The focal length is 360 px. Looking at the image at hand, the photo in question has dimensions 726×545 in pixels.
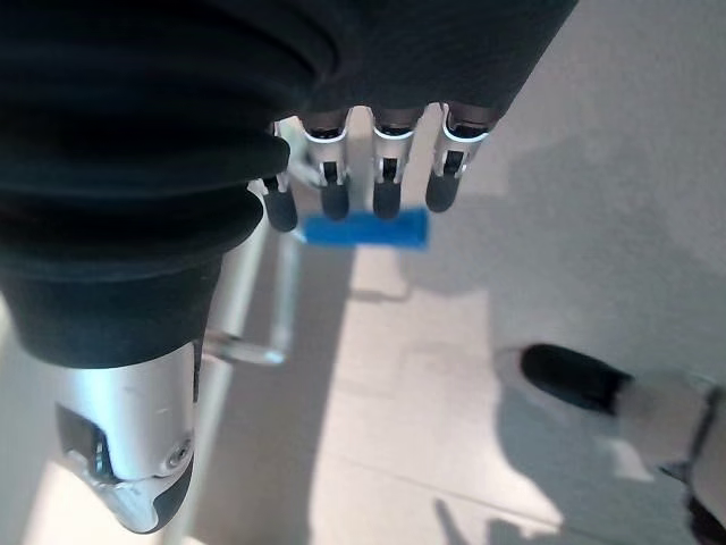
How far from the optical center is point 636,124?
1.823 ft

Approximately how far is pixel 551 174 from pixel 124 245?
0.67 meters

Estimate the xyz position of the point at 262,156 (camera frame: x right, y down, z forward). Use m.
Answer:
(-0.015, -0.024, 0.066)

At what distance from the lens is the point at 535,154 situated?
0.61 m

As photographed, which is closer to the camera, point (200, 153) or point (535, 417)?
point (200, 153)

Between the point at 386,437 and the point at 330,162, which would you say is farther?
the point at 386,437

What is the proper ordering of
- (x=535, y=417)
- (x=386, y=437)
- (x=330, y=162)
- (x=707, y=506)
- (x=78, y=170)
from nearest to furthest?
(x=78, y=170), (x=330, y=162), (x=707, y=506), (x=535, y=417), (x=386, y=437)

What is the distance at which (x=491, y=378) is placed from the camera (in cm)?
54.2

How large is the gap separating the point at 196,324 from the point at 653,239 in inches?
25.03

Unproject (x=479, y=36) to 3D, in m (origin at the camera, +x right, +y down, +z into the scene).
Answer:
(0.025, -0.048, 0.068)

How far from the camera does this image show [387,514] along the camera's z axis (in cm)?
55.9

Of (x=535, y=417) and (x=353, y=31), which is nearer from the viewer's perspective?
(x=353, y=31)

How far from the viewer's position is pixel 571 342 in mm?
514

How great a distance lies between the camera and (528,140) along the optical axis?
0.62m

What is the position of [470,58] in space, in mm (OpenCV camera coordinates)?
(26, -47, 73)

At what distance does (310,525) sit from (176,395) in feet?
2.06

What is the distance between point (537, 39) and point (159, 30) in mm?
69

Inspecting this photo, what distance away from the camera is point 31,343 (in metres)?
0.07

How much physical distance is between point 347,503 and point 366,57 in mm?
650

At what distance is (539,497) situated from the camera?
19.10 inches

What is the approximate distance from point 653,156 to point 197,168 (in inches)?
27.65

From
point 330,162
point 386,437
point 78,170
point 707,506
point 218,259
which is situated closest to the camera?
point 78,170

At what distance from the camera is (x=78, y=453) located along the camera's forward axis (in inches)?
3.39
